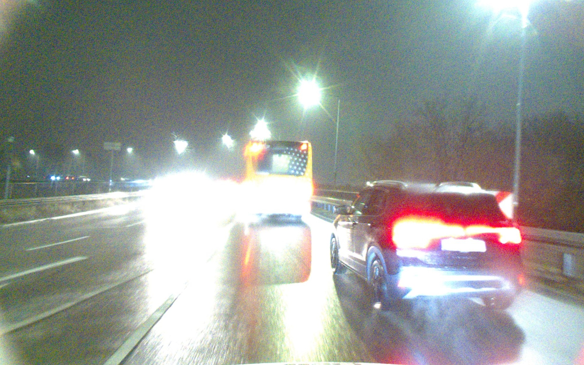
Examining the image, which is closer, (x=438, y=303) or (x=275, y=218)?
(x=438, y=303)

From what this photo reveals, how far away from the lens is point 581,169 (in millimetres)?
32261

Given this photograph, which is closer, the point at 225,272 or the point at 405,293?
the point at 405,293

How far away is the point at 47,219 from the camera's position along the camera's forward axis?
19.2 meters

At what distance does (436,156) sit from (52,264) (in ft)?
103

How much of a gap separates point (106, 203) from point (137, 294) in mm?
21251

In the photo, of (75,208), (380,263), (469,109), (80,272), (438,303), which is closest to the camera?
(438,303)

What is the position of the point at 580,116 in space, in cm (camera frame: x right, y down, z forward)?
(2505, -550, 4270)

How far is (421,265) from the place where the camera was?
16.7 feet

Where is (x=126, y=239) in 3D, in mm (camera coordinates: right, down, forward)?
(-4434, 1451, 13267)

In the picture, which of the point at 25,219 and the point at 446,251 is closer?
the point at 446,251

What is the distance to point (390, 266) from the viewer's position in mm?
5786

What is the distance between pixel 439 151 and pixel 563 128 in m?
8.41

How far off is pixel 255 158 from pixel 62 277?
35.4 ft

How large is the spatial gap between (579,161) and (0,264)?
1433 inches

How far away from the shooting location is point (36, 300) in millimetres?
6533

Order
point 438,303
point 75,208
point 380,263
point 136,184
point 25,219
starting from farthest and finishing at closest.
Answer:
point 136,184
point 75,208
point 25,219
point 380,263
point 438,303

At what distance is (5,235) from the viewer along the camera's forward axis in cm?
1420

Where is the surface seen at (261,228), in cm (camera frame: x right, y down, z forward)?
(-112, 162, 1827)

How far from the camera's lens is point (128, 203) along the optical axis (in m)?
29.9

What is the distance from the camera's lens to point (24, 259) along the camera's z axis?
10.0m

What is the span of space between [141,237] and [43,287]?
6608 millimetres

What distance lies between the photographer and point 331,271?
8.86 meters
